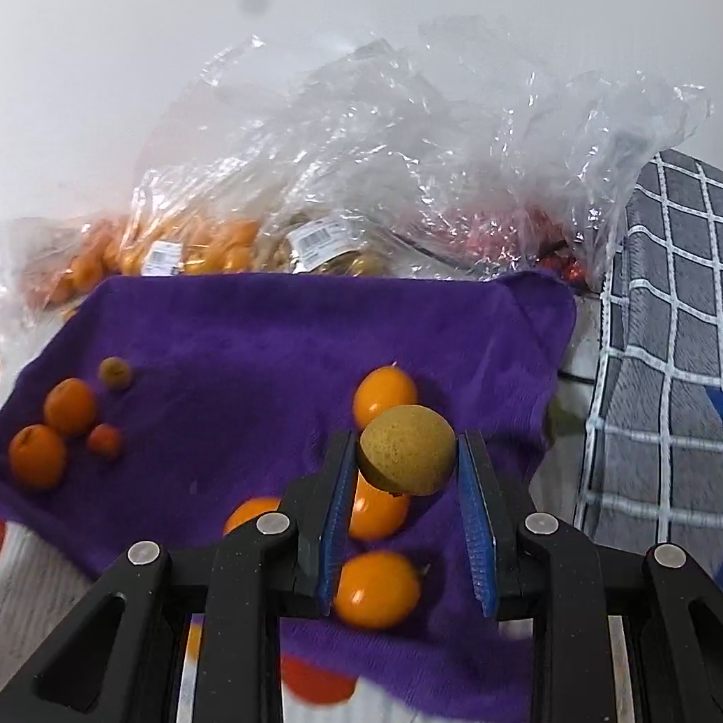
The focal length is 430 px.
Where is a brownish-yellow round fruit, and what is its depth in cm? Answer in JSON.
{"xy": [407, 451], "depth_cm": 11.0}
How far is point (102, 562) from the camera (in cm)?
13.1
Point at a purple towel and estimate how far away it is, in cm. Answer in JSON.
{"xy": [249, 366], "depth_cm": 26.1}
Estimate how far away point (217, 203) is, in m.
0.353
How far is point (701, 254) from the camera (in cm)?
23.2
